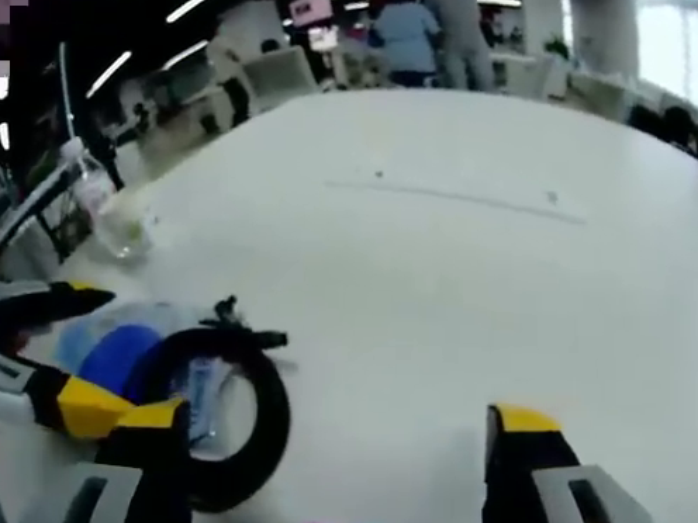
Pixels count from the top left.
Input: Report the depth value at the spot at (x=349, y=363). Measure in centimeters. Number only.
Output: 17.0
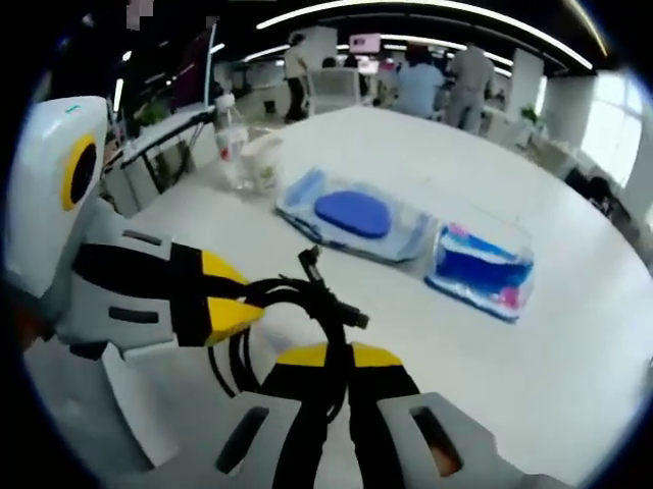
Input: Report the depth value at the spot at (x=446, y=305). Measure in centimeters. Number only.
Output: 20.5
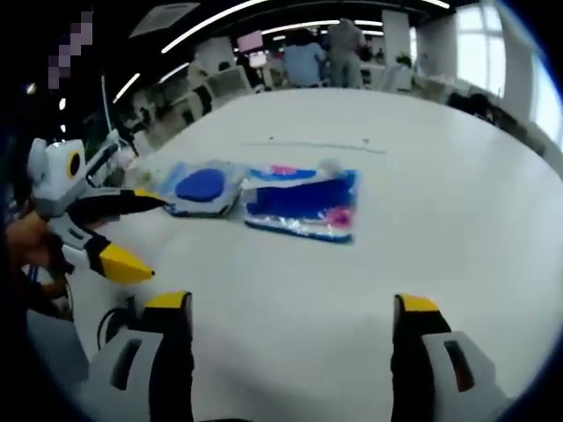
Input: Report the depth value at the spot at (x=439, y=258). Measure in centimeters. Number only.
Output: 15.0
